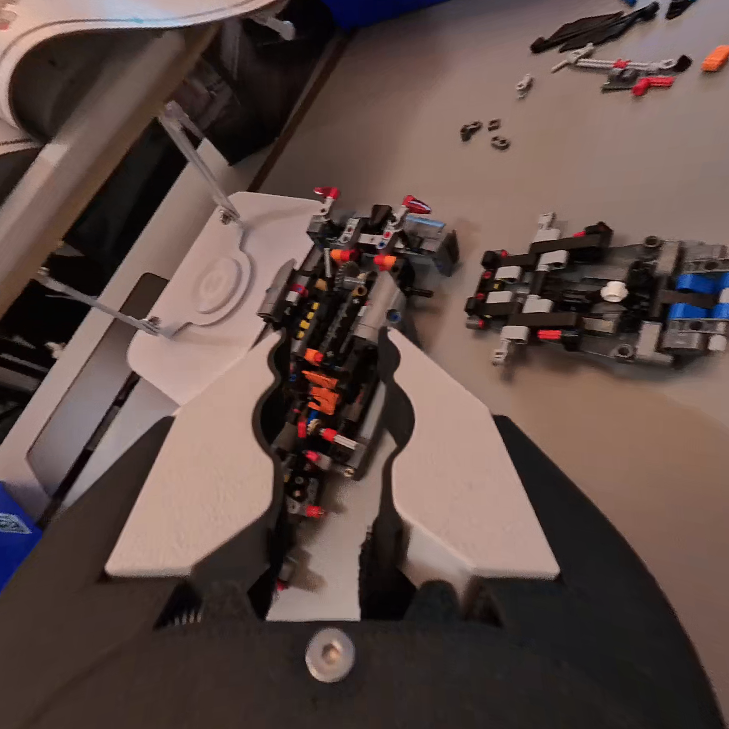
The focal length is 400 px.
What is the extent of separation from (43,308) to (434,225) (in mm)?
1899

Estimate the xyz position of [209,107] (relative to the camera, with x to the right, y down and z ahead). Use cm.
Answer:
(-16.6, -26.9, 41.7)

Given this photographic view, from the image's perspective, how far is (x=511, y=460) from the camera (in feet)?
0.274

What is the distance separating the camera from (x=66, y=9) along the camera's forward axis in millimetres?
192

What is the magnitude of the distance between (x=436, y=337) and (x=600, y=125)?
0.594 ft

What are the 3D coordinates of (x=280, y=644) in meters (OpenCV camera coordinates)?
(-0.011, 0.035, 0.048)

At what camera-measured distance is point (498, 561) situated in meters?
0.064

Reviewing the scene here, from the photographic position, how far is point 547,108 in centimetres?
31.6

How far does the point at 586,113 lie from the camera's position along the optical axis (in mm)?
299

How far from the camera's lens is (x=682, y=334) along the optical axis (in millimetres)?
203

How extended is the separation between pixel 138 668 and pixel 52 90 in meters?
0.291

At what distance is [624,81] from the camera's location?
0.293m

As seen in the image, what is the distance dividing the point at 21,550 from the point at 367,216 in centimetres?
39.6

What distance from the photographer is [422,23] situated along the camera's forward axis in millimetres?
427

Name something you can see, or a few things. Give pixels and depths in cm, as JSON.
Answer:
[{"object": "grey table", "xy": [654, 485], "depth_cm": 19.9}, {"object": "long lego chassis", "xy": [343, 326], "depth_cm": 27.1}]
